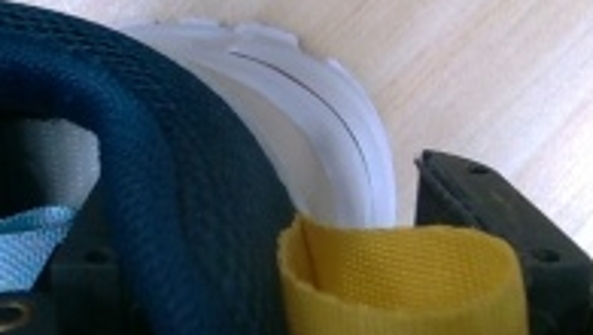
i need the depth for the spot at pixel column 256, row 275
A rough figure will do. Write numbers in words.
three inches
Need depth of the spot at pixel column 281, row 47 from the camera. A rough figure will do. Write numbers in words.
six inches
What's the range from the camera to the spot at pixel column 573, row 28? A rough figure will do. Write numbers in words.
seven inches
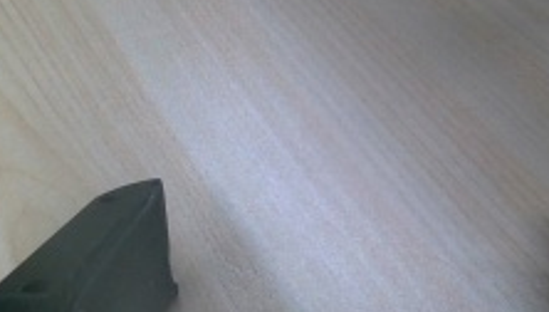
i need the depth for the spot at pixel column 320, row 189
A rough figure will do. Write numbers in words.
four inches
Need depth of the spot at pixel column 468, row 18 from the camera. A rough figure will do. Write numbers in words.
five inches
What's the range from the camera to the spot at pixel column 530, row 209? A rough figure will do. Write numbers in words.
four inches
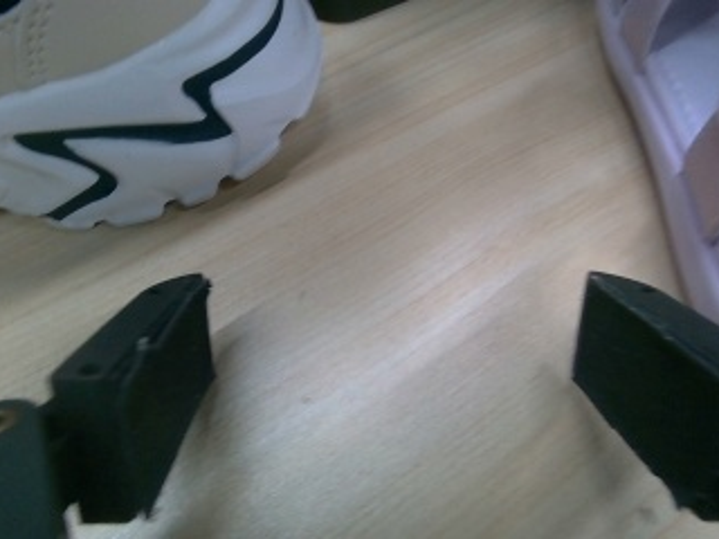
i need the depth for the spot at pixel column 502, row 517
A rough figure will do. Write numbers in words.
four inches
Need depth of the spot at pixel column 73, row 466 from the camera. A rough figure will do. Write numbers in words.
two inches
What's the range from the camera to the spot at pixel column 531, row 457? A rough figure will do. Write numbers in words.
four inches
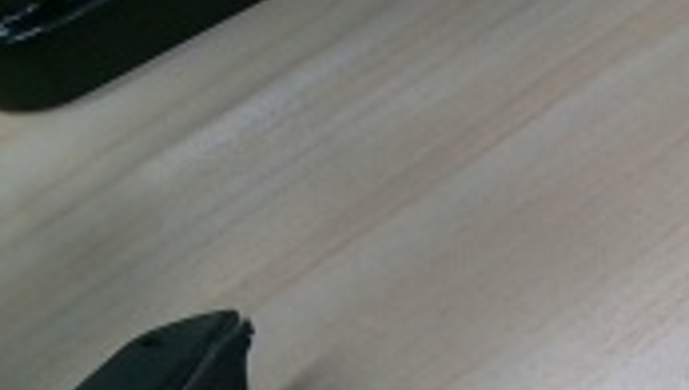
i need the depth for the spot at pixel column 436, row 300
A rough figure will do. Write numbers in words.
five inches
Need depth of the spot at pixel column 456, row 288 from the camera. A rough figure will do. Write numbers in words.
five inches
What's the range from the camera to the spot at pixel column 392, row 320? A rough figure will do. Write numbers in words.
four inches
